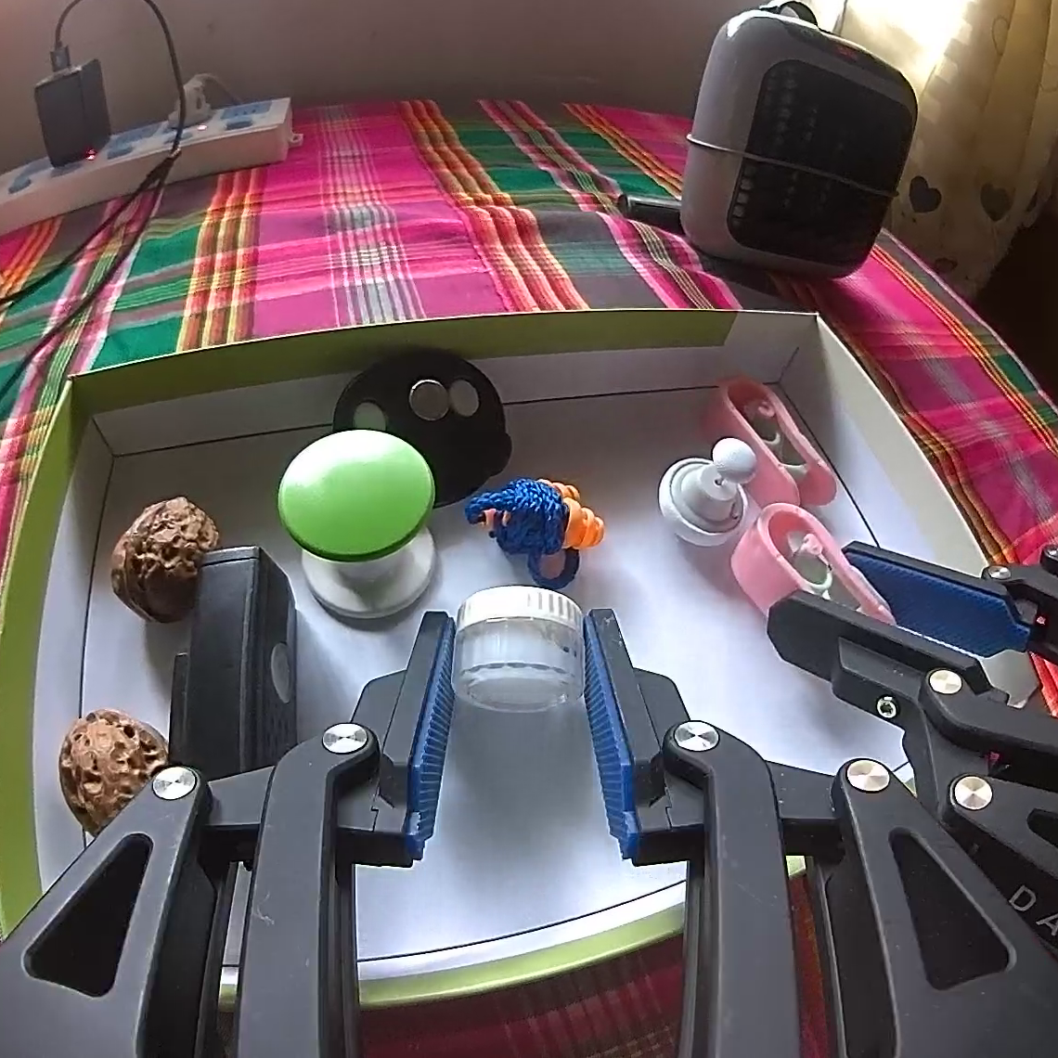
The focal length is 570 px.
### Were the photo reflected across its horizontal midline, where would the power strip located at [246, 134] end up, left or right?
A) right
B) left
B) left

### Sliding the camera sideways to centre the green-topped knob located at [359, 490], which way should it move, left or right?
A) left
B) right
A) left

